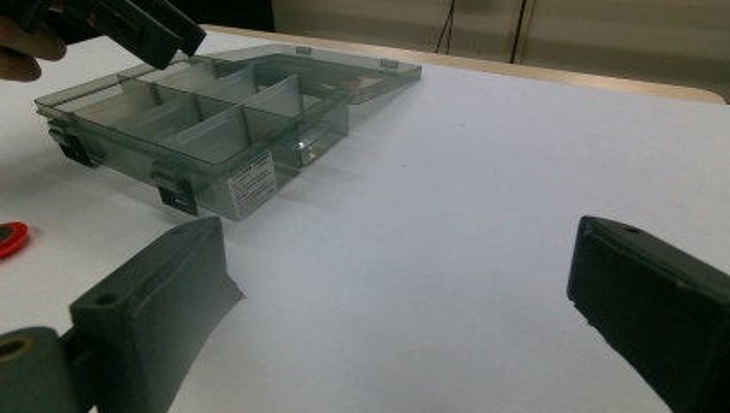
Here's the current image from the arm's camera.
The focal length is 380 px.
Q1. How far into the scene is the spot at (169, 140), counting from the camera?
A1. 215 mm

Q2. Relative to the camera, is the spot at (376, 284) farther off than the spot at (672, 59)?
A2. no

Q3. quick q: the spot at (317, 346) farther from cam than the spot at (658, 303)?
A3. yes

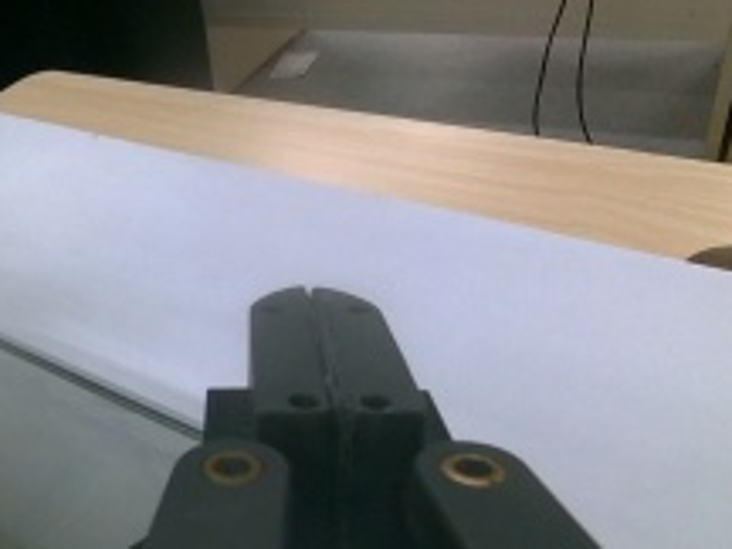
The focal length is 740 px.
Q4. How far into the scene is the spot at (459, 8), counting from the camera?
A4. 1437 mm

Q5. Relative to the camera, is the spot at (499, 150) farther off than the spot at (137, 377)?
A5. yes

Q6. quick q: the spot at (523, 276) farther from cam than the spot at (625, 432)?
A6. yes

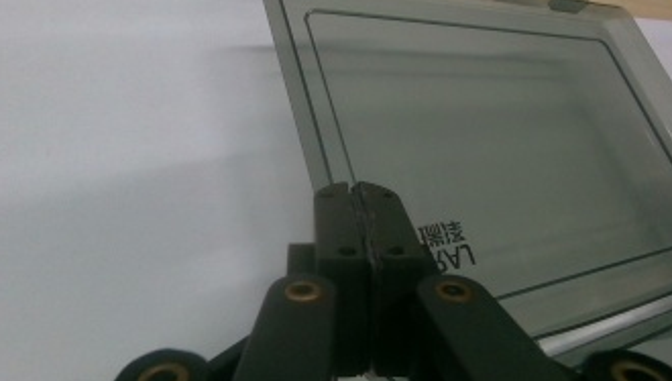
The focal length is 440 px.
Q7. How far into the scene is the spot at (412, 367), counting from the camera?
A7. 77 mm

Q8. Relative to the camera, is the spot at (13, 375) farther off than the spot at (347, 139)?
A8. no

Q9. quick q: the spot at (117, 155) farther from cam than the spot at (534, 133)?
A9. no

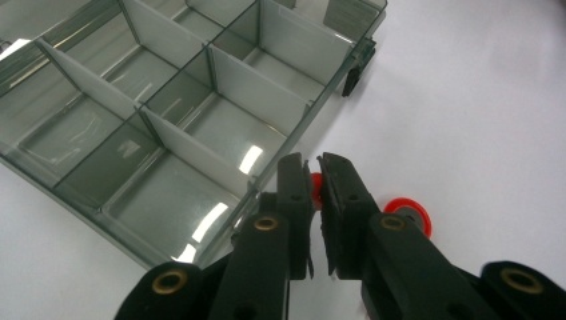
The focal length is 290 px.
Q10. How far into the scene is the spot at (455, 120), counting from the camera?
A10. 201 mm

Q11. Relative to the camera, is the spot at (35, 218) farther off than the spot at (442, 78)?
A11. no

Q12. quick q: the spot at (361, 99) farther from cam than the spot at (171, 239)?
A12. yes

